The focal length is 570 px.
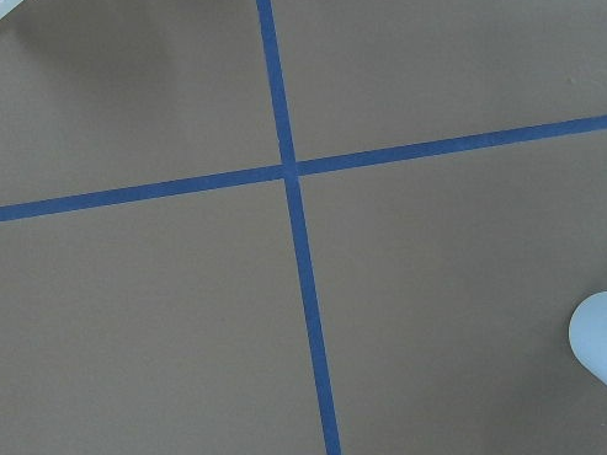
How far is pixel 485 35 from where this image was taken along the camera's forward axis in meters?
0.395

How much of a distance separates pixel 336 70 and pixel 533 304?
8.40 inches

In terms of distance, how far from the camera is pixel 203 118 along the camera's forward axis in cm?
39.8

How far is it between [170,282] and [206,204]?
0.058 meters

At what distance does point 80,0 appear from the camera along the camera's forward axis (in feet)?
1.315

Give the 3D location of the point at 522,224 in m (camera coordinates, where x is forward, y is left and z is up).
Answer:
(0.393, -0.153, 0.002)

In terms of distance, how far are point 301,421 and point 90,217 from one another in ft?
0.655

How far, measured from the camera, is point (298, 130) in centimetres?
39.7

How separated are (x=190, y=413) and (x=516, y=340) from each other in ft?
0.752

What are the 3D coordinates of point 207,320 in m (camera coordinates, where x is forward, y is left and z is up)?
(0.396, 0.065, -0.063)

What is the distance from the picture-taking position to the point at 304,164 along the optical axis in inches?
15.60

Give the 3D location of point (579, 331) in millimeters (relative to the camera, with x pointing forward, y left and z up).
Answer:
(372, -183, -69)

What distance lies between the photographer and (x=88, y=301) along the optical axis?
15.67 inches

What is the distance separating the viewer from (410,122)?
395mm

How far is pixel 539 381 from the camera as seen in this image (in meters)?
0.392

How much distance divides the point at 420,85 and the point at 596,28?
134 mm

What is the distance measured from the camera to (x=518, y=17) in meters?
0.395

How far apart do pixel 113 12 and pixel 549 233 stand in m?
0.340
